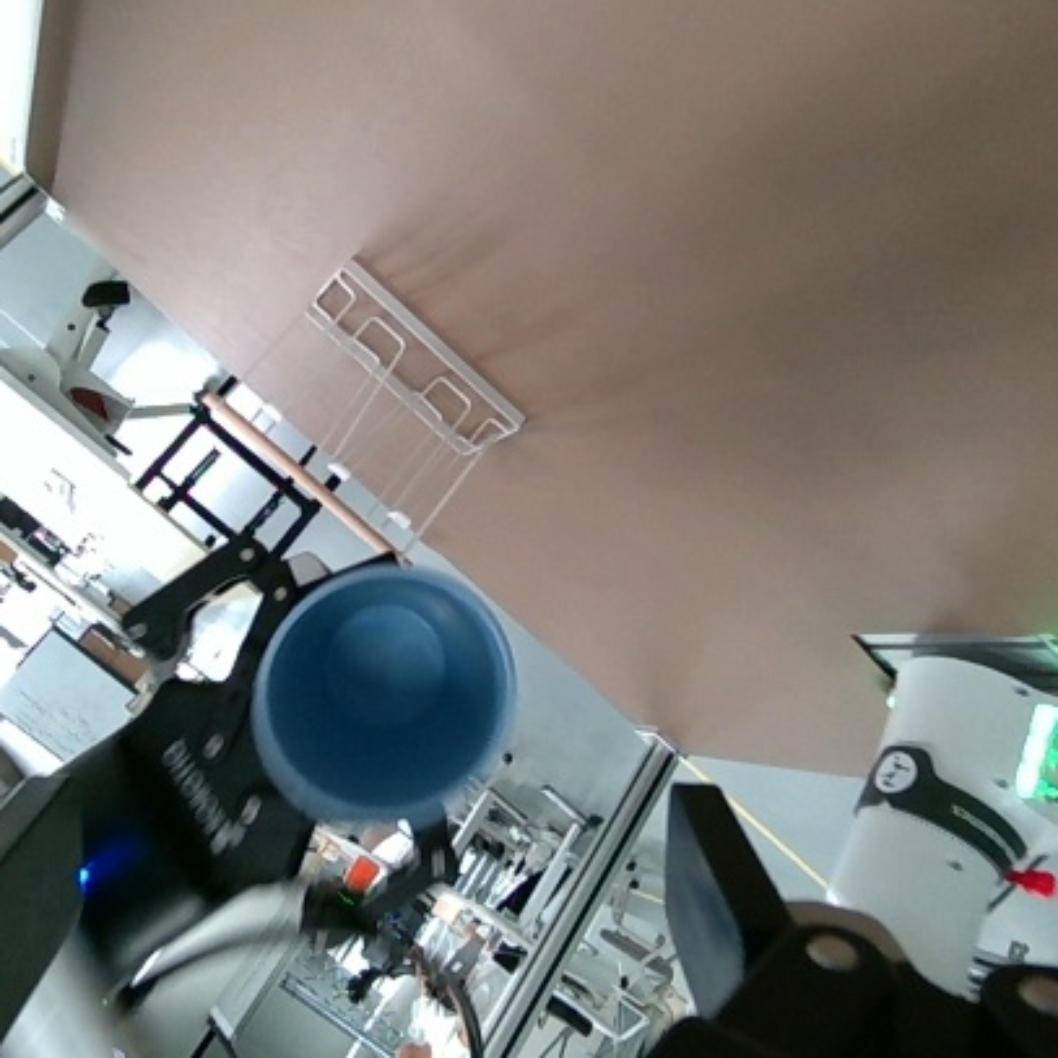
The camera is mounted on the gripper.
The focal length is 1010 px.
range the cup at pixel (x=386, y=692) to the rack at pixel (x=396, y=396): 32.0 inches
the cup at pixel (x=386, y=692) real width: 2.9 inches
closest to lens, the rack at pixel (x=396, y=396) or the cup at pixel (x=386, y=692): The cup
